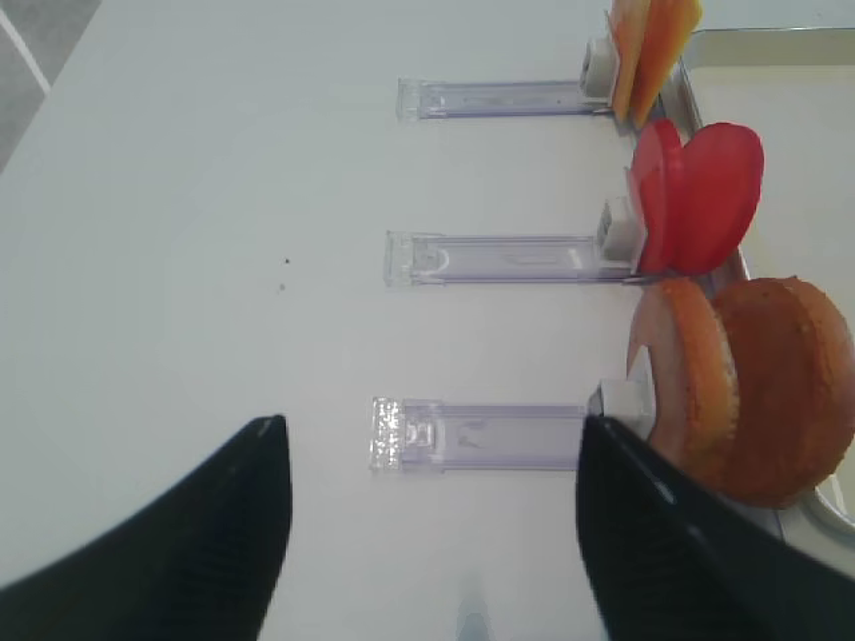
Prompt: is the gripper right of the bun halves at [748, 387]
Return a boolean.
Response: false

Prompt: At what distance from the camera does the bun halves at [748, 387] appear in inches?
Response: 10.9 in

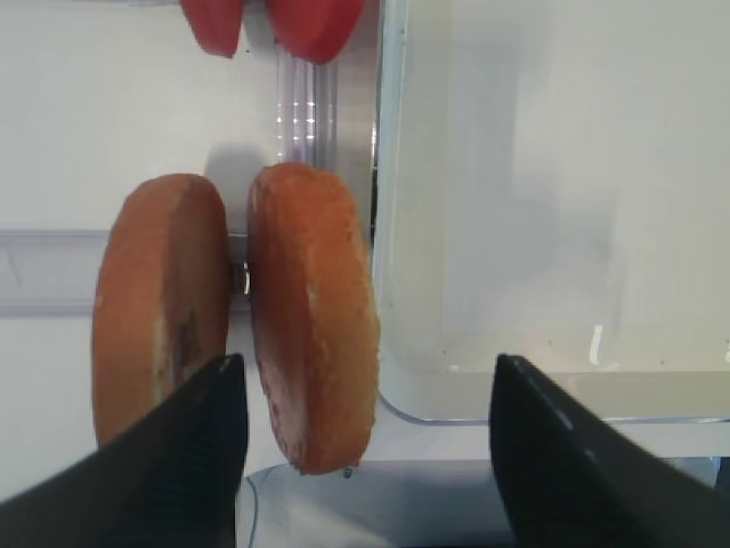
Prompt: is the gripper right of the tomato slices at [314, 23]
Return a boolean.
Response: true

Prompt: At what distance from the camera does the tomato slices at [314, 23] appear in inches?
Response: 5.7 in

